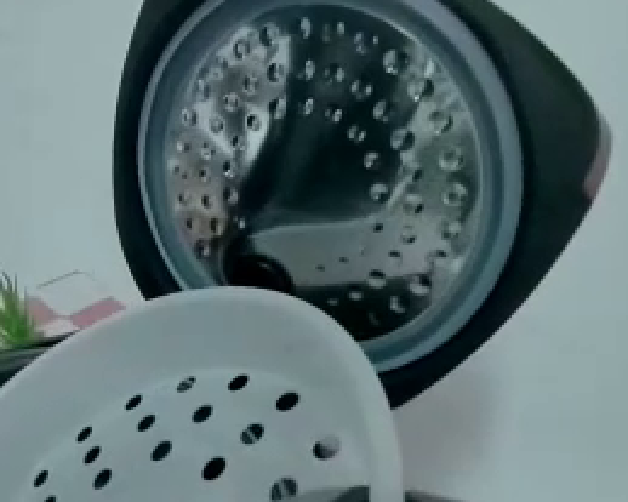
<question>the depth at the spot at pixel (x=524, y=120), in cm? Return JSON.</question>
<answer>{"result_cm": 13.6}</answer>
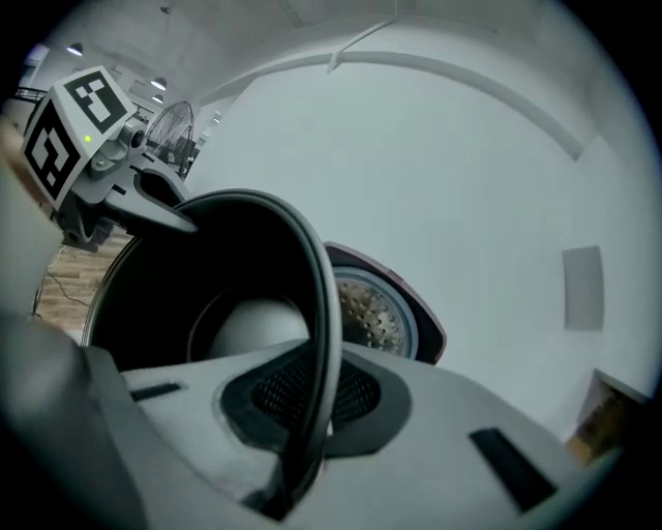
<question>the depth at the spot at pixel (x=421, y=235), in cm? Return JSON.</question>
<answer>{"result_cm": 36.0}</answer>
